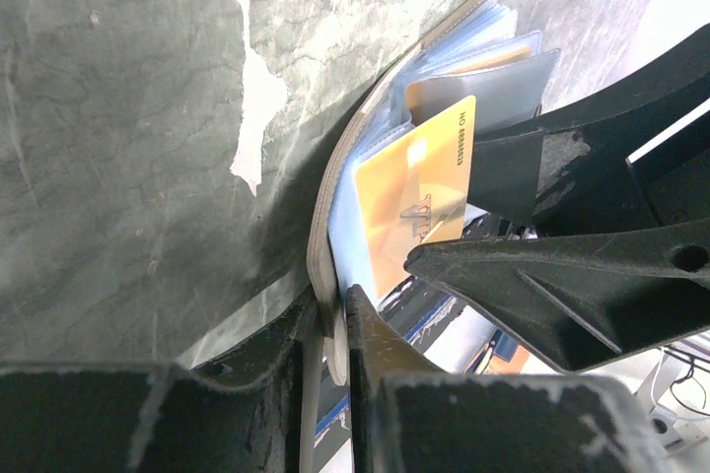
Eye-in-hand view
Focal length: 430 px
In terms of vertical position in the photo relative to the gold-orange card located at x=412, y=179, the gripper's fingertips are further down.
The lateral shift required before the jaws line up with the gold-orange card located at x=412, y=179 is 2.8 centimetres right.
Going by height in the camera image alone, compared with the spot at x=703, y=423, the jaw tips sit higher.
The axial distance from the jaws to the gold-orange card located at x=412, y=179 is 3.6 centimetres.
